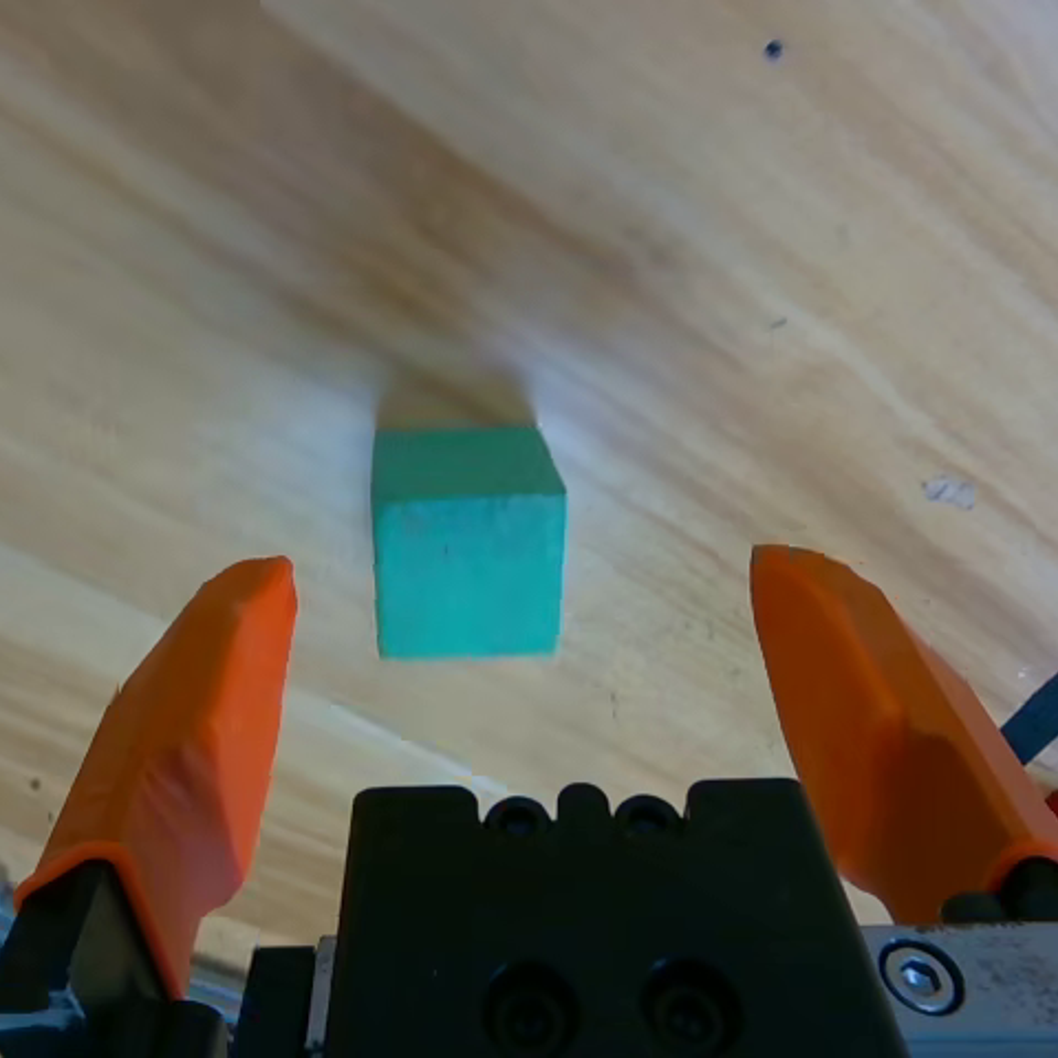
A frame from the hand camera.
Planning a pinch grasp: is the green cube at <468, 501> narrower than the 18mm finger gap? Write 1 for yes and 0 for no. 0
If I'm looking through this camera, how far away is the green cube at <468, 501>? About 177mm
